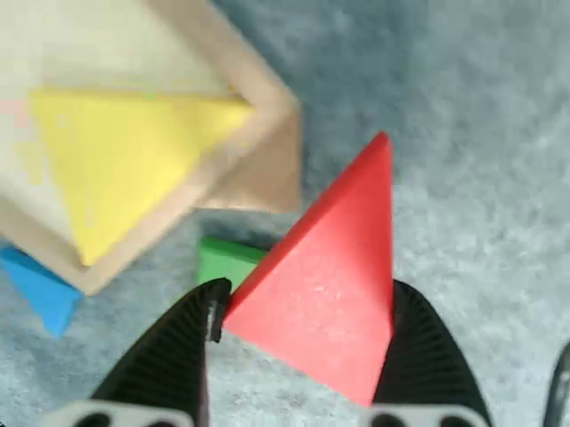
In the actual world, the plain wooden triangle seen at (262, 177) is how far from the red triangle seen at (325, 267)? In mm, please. 41 mm.
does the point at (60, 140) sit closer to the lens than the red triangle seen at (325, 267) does No.
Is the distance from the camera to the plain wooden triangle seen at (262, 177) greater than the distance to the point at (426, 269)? No.
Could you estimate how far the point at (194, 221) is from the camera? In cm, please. 15.2 cm.
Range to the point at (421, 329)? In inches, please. 3.9 in.
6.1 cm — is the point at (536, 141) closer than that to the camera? No.
